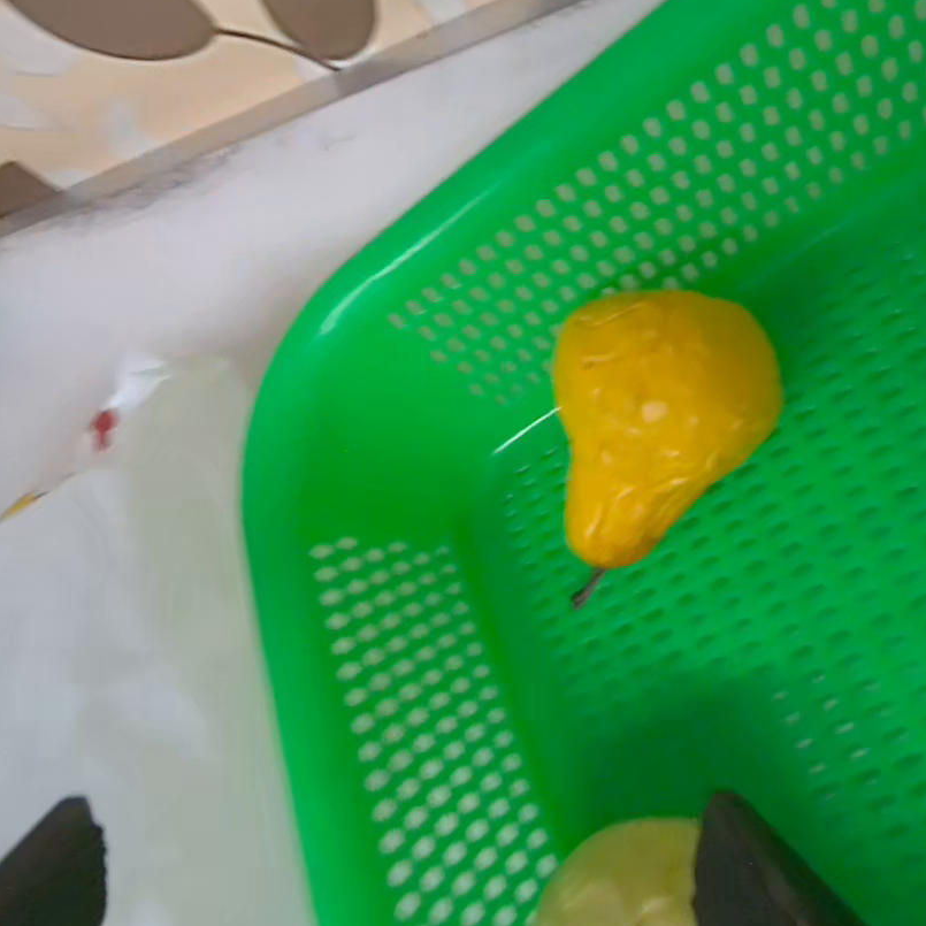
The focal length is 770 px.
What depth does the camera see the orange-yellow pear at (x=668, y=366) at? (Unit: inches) about 8.8 inches
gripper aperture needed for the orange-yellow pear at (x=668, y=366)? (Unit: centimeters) about 6.0 centimeters
